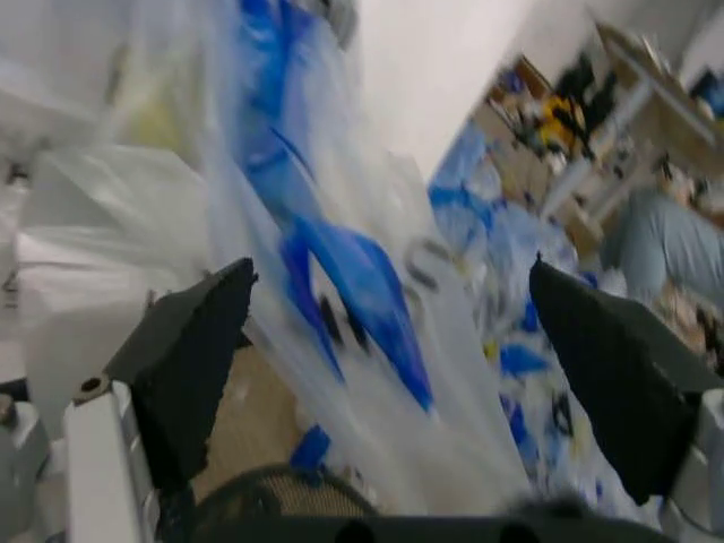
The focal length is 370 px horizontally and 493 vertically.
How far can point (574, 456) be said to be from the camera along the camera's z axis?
73.0 cm

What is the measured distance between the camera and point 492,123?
340.5cm

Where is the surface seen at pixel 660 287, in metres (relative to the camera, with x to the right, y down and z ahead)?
(1.037, 0.041, 1.260)

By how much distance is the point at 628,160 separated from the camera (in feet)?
7.56

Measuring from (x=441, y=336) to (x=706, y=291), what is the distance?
1568 millimetres

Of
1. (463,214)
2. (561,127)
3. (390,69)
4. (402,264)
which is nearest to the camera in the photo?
(402,264)

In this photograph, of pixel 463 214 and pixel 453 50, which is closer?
pixel 453 50

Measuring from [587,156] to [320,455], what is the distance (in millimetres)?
1455

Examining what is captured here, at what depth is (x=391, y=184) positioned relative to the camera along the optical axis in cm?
25.0

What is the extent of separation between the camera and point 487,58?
1.871ft

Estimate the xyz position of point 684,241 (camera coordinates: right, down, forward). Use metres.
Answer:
(1.138, -0.081, 1.278)

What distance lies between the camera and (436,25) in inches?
17.96

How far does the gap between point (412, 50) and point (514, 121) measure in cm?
364.1

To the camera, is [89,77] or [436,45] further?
[436,45]

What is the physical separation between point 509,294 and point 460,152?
0.30 metres

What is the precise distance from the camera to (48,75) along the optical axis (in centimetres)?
21.5

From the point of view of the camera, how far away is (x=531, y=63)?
3.82 metres

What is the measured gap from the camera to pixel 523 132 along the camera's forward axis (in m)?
3.58

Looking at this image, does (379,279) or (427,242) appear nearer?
(379,279)

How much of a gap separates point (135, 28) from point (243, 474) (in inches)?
18.15

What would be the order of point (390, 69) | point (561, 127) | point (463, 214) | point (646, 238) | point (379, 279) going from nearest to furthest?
point (379, 279)
point (390, 69)
point (463, 214)
point (646, 238)
point (561, 127)

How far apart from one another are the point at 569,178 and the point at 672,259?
0.42 meters

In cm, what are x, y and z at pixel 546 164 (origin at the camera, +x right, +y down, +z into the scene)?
(170.2, -73.6, 333.1)
